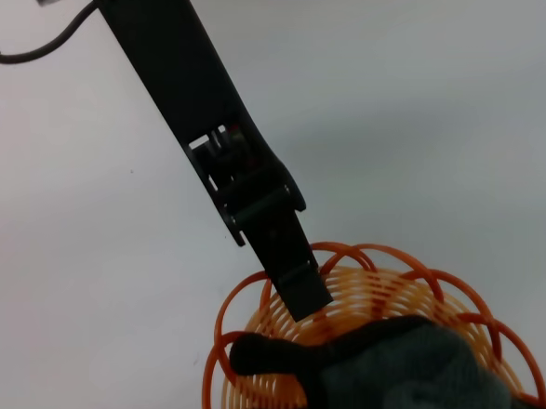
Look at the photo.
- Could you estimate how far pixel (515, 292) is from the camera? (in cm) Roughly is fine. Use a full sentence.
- In this image, the depth of pixel (515, 292) is roughly 33cm.
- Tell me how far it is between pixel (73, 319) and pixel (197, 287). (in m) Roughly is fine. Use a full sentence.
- As the crow flies, pixel (73, 319) to pixel (197, 287) is 0.07m.
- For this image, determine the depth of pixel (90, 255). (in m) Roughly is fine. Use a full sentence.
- Measured from the camera, pixel (90, 255) is 0.34m away.
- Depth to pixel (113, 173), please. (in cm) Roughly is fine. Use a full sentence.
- From the viewpoint of this photo, pixel (113, 173) is 35cm away.
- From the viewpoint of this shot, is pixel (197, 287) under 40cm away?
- yes
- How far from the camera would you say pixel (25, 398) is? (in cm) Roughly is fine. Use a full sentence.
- Looking through the camera, pixel (25, 398) is about 31cm away.
